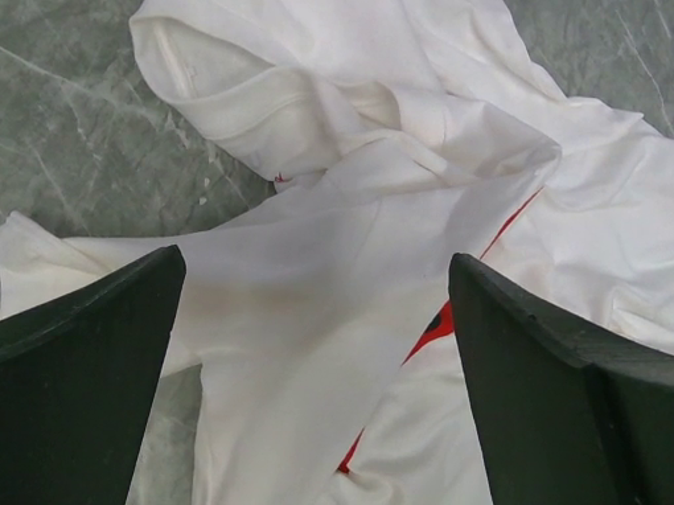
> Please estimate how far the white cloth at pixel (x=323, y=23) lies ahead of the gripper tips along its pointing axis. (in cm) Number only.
19.5
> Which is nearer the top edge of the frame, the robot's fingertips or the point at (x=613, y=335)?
The robot's fingertips.
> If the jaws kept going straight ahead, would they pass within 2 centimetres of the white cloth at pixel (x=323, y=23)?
No.
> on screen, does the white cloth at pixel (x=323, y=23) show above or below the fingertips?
Above.
